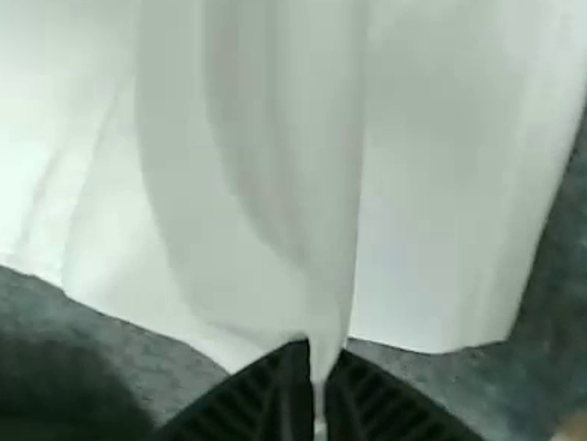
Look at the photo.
- What is the depth value of the spot at x=229, y=100 (cm)? Just the number.
= 17.8
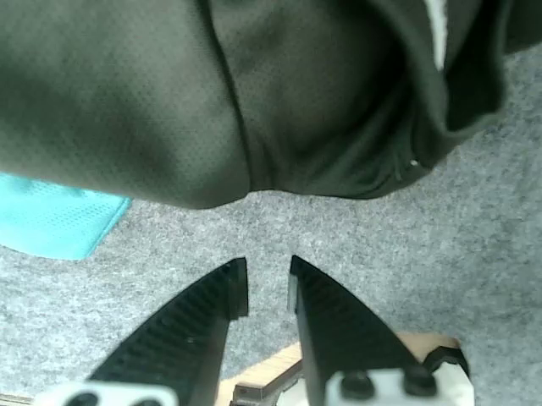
- What is the depth value of the spot at x=491, y=320 (cm)? Just the number.
= 19.2
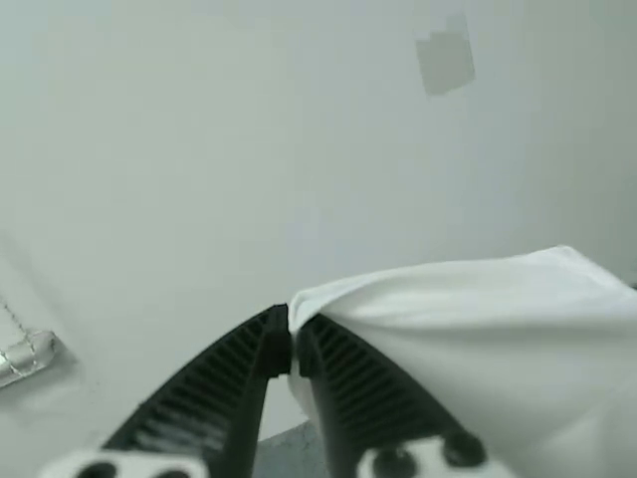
- What is the depth value of the spot at x=364, y=65 (cm)? Just the number.
= 51.5
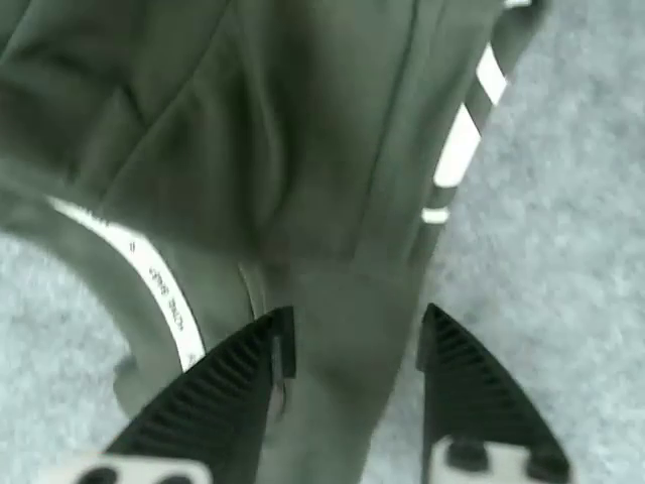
- What is the depth value of the spot at x=271, y=139 (cm)? Just the number.
= 13.9
